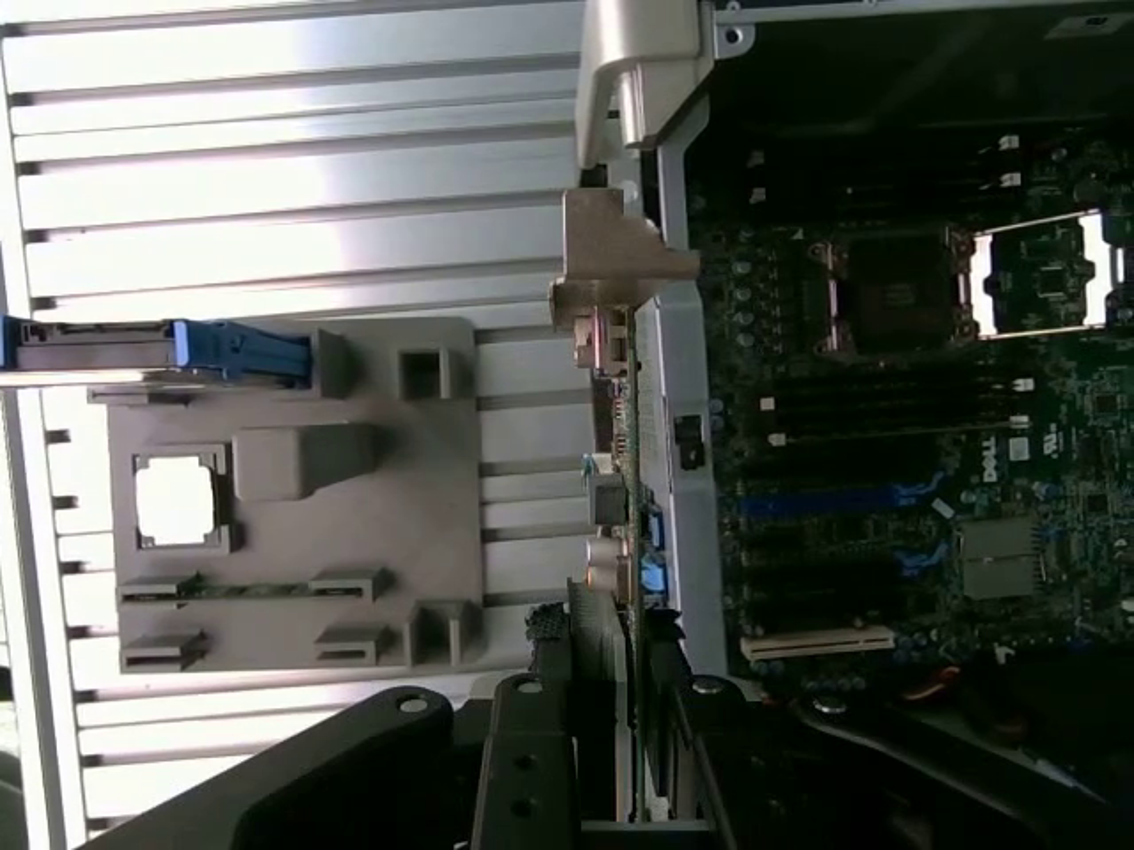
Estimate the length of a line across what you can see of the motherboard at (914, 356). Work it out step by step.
True size ≈ 31.2 cm
Endpoints: (910, 133), (920, 675)
Apparent size = sqrt((920 - 910)^2 + (675 - 133)^2) = 542 px
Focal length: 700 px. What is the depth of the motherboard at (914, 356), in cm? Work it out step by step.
Depth = focal length * true size / apparent size = 700 * 31.2 / 542 = 40.3 cm
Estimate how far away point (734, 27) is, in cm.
24.9
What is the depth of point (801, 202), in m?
0.394
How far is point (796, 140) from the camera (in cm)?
39.1
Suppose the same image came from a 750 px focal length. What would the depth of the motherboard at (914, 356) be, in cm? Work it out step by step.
Depth = focal length * true size / apparent size = 750 * 31.2 / 542 = 43.2 cm
